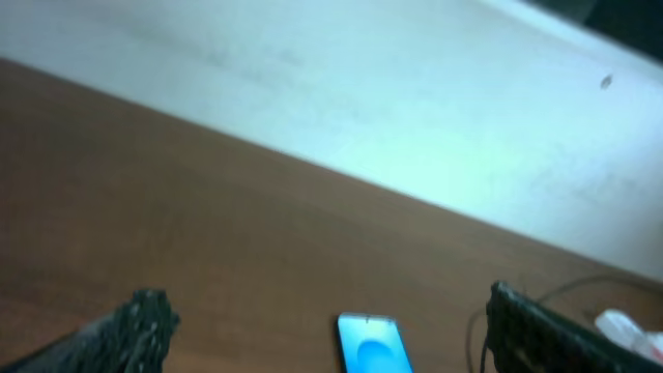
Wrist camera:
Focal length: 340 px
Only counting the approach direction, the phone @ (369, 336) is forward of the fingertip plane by 0.175 m.
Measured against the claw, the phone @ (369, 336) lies right.
